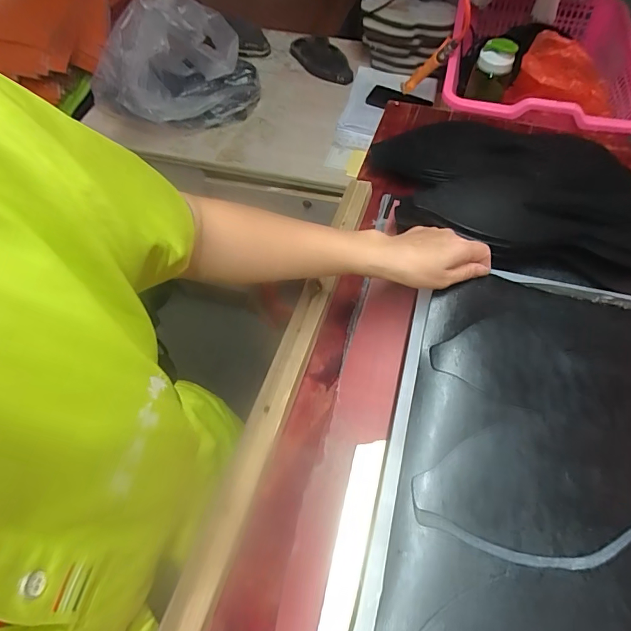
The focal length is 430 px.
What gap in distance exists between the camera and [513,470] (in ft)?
1.206

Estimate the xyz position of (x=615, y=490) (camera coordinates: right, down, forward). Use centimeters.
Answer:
(25.7, 14.9, 35.6)

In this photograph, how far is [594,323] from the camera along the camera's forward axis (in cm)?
43.5

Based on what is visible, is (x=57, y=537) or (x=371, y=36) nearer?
(x=57, y=537)

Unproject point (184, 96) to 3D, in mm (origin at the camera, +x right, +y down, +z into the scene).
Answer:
(-298, -504, 978)

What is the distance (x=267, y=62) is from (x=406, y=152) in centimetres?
78.8

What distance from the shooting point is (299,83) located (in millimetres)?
1134

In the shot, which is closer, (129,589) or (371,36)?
(129,589)

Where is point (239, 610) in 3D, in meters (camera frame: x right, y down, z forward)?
(-0.062, 0.244, 0.370)

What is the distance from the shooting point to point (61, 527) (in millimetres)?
206

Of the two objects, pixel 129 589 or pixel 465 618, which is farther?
pixel 465 618

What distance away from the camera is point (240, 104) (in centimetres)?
99.0

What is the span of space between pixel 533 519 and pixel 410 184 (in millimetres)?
435

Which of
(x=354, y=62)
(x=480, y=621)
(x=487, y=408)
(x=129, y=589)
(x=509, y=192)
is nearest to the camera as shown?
(x=129, y=589)

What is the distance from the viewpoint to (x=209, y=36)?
100.5 centimetres

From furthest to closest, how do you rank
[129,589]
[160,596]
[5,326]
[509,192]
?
[509,192]
[160,596]
[129,589]
[5,326]

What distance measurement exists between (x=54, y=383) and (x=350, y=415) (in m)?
0.299

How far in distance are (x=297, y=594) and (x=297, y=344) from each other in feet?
0.743

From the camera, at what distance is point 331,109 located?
1.065m

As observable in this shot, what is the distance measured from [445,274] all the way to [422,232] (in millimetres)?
53

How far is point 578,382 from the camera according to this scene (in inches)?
16.02

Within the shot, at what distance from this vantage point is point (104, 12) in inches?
54.37

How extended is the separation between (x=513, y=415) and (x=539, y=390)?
4.0 centimetres
